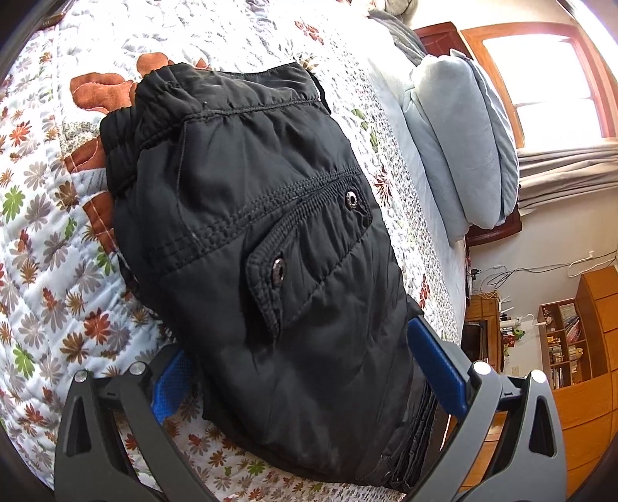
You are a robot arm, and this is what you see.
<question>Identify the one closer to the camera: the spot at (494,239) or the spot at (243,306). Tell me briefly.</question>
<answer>Looks like the spot at (243,306).</answer>
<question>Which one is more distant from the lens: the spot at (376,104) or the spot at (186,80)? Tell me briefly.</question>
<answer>The more distant is the spot at (376,104).</answer>
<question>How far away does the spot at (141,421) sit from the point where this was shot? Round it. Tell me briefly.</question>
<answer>That's 4 cm.</answer>
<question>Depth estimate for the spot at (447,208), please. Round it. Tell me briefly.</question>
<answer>Close to 82 cm.</answer>
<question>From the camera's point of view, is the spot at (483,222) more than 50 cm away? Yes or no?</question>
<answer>Yes.</answer>
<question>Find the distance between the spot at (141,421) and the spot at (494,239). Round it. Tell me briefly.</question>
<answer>Straight line: 215 cm.</answer>
